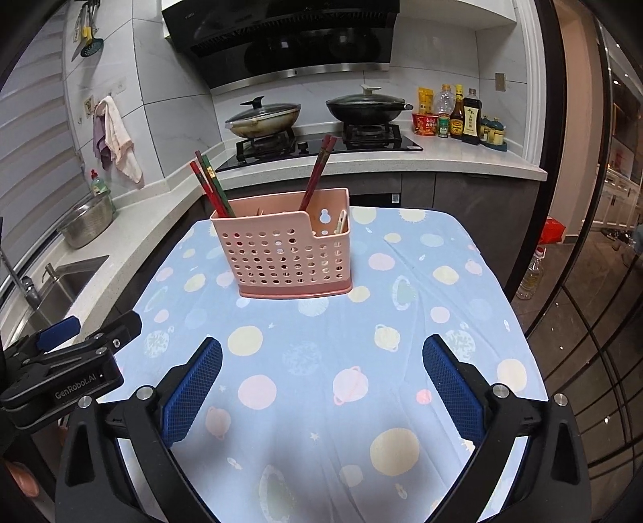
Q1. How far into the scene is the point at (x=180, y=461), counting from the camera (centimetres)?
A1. 19.2 centimetres.

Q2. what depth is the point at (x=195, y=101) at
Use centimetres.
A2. 85.0 centimetres.

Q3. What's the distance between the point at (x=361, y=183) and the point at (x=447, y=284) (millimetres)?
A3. 495 millimetres.

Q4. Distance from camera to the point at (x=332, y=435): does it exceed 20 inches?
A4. No.

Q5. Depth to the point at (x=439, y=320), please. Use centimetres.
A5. 32.0 centimetres.

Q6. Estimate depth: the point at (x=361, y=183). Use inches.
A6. 29.7 inches.

